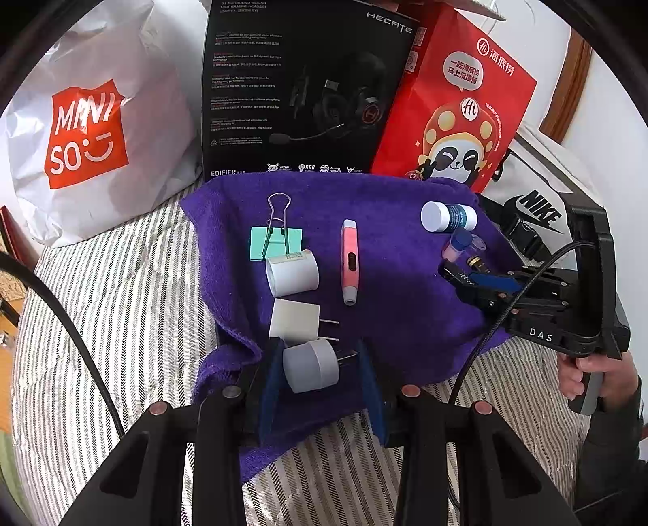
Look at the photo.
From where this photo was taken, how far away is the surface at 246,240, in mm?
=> 196
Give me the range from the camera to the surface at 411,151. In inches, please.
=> 10.4
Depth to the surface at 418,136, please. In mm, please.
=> 247
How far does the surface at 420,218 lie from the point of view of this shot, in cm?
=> 27.6
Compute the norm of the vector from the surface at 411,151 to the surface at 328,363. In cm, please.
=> 27.5
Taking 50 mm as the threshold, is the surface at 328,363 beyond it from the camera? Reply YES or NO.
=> YES.
